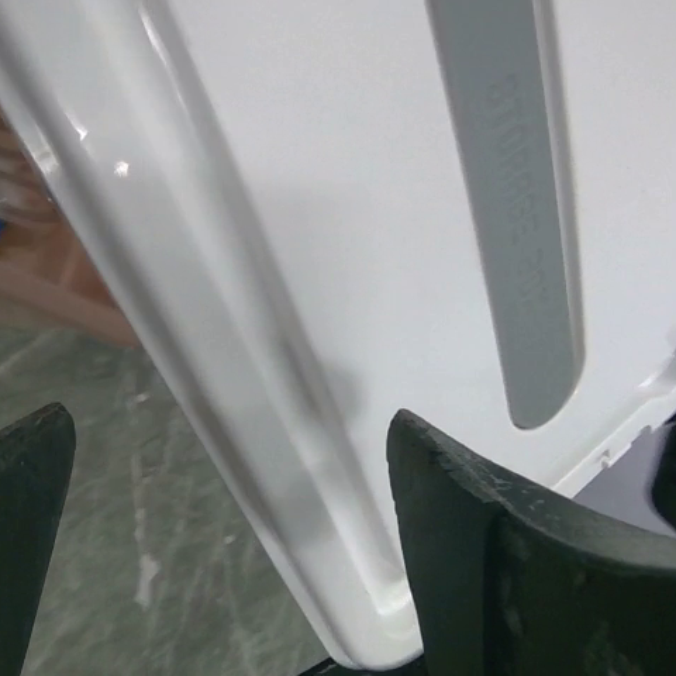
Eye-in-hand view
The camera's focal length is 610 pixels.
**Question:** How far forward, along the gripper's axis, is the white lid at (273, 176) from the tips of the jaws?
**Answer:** About 3.4 centimeters.

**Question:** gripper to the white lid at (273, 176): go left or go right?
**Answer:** Right.

